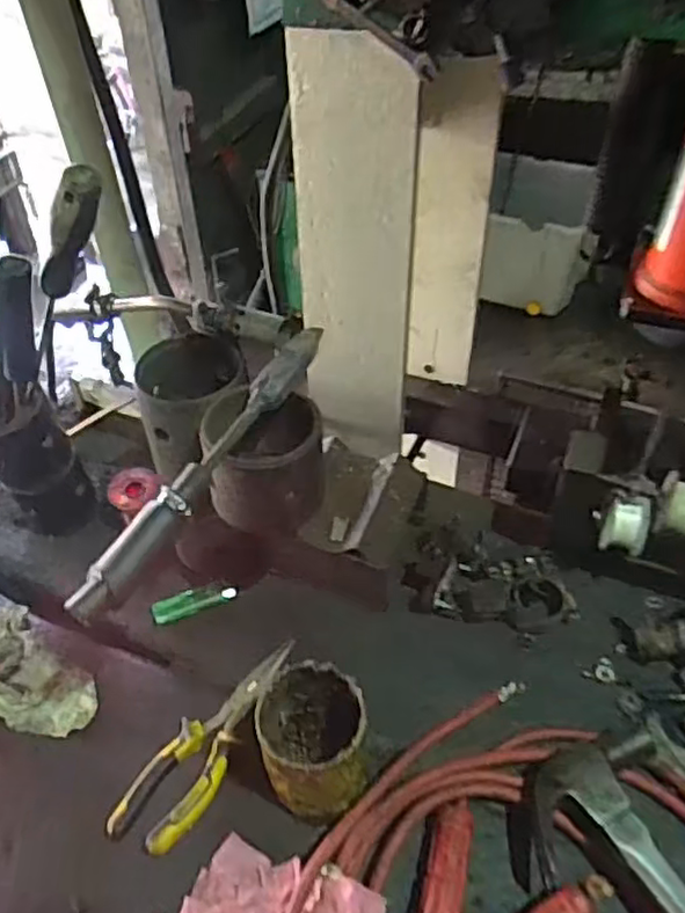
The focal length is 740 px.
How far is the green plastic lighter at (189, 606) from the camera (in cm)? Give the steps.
Endpoints: (152, 620), (236, 588)
Real size ≈ 8.5 cm
Size in the image = √((236 - 152)² + (620 - 588)²) = 90 px
Distance from the camera = focal length × real size / size in the image = 740 × 8.5 / 90 = 69.9 cm
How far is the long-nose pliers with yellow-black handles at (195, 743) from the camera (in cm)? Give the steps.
Endpoints: (293, 642), (144, 841)
Real size ≈ 20.5 cm
Size in the image = √((293 - 144)² + (841 - 642)²) = 249 px
Distance from the camera = focal length × real size / size in the image = 740 × 20.5 / 249 = 60.9 cm
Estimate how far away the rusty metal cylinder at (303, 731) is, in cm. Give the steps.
Endpoints: (311, 659), (311, 822)
Real size ≈ 12.0 cm
Size in the image = 822 - 659 = 163 px
Distance from the camera = focal length × real size / size in the image = 740 × 12.0 / 163 = 54.5 cm
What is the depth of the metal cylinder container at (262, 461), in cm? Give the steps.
Endpoints: (247, 386), (247, 532)
Real size ≈ 11.1 cm
Size in the image = 532 - 386 = 146 px
Distance from the camera = focal length × real size / size in the image = 740 × 11.1 / 146 = 56.3 cm
